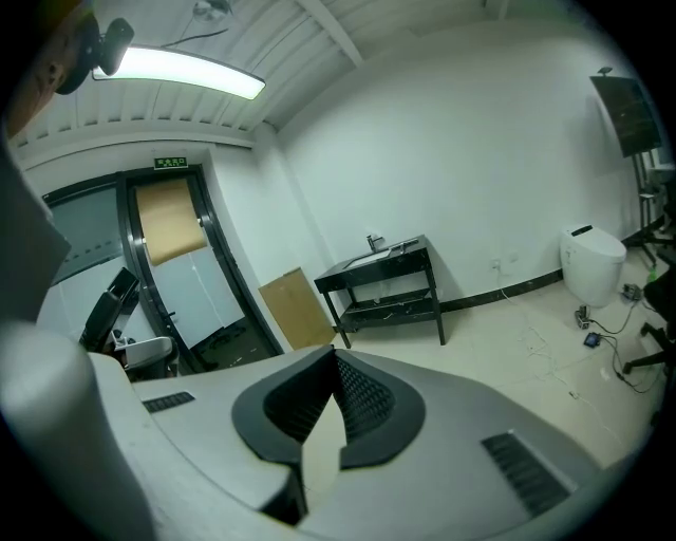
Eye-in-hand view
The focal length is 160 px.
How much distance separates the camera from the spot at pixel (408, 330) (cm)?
144.7cm, roughly.
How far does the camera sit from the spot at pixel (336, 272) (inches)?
Its depth is about 54.0in.
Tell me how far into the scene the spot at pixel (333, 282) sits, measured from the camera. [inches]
Looks like 53.4in.
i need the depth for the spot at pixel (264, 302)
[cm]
Close to 141.8cm.
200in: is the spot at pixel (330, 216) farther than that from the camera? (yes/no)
no
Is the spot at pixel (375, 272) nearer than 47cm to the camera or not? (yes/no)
no
